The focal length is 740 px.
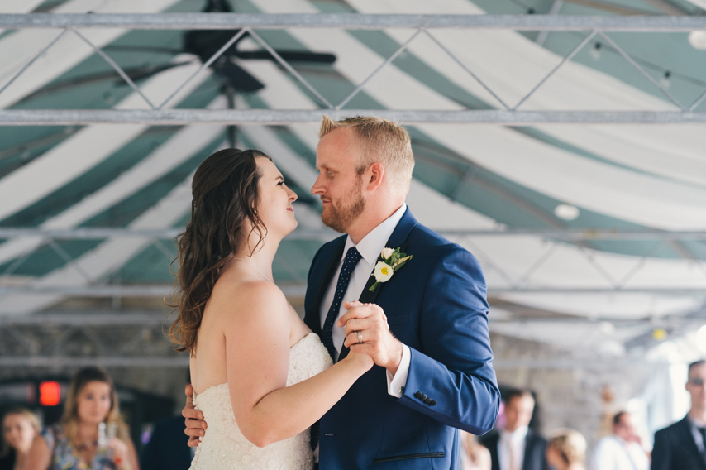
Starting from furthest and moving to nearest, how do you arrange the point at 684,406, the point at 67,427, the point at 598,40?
the point at 684,406 → the point at 598,40 → the point at 67,427

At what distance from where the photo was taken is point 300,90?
766cm

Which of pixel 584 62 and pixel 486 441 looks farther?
pixel 486 441

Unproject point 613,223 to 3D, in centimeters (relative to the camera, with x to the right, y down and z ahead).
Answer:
(289, -12, 826)

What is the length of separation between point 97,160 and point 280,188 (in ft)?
20.7

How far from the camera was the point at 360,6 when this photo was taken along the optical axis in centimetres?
580

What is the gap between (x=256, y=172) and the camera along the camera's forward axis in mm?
2026

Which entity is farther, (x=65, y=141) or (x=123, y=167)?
(x=123, y=167)

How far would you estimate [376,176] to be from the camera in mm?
2052

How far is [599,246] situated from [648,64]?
4.07m

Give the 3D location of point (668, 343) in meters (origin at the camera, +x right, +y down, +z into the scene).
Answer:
(5.50, 1.90, 12.96)

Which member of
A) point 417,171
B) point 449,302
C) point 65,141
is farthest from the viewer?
point 417,171

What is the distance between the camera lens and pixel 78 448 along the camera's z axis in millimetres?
3840

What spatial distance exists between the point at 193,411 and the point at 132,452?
6.64ft

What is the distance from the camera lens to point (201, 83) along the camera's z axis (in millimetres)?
8232

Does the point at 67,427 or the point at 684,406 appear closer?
the point at 67,427

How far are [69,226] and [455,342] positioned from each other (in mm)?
8577

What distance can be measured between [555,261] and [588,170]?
10.4 feet

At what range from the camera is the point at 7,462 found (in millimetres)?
6084

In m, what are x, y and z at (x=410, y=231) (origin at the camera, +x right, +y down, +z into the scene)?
(0.16, -0.01, 2.02)

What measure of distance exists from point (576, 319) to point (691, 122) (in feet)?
25.9

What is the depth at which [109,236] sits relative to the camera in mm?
8073

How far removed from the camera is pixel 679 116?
4.16 m
